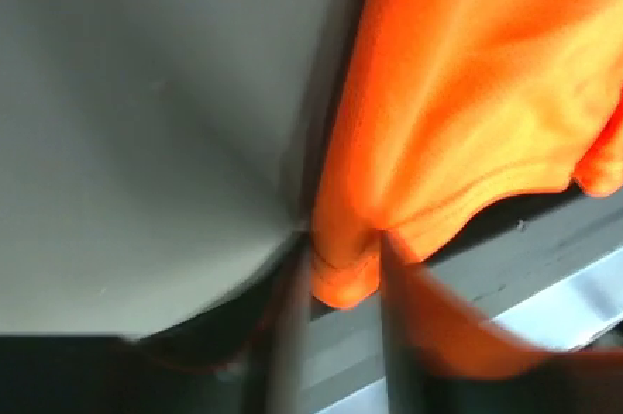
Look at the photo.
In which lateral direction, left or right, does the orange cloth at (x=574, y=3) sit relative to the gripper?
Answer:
Right
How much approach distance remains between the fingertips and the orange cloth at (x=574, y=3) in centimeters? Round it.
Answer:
4 centimeters
